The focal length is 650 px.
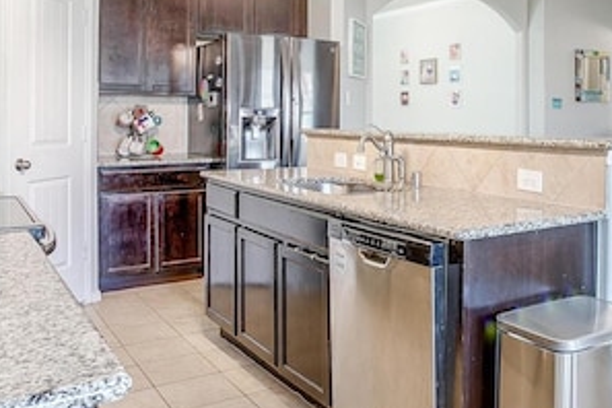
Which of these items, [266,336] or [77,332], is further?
[266,336]

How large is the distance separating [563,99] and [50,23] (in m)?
5.10

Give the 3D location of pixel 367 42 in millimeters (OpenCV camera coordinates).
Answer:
(558, -1441, 5581)

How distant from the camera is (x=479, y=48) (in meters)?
8.13

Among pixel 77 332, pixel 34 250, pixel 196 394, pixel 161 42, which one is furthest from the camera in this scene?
pixel 161 42

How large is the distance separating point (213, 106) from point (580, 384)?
3760 millimetres

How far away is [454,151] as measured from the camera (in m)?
2.79

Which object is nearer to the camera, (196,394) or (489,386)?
(489,386)

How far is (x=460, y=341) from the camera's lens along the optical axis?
198 cm

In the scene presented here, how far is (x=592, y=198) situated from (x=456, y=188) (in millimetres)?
681

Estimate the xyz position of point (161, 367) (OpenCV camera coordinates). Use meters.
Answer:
(-0.68, 0.78, 3.44)

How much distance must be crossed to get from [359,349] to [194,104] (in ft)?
11.3

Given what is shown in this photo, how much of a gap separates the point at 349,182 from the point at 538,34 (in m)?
4.31

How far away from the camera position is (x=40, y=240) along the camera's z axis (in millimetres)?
2054

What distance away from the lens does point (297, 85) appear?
16.3 feet

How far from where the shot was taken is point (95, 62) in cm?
440

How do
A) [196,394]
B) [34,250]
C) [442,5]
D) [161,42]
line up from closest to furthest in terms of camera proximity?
[34,250], [196,394], [161,42], [442,5]

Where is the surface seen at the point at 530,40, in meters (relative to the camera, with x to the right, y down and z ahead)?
(2.46, -1.79, 6.66)

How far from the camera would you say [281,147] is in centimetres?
501

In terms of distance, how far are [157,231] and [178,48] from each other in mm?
1395

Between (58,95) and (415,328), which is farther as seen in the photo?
(58,95)

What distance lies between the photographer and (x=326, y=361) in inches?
104

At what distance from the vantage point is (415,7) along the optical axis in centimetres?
911
